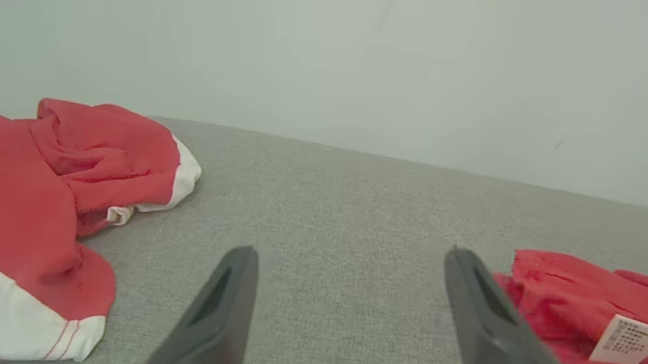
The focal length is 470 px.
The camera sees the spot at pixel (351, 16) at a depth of 62.4 centimetres.
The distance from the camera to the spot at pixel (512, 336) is 7.7 centimetres.
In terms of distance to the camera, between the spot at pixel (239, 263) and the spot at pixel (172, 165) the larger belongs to the spot at pixel (172, 165).
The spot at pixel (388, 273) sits 28.6 centimetres from the camera.
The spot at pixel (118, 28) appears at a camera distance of 66.4 centimetres.
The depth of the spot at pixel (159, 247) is 28.7 centimetres.
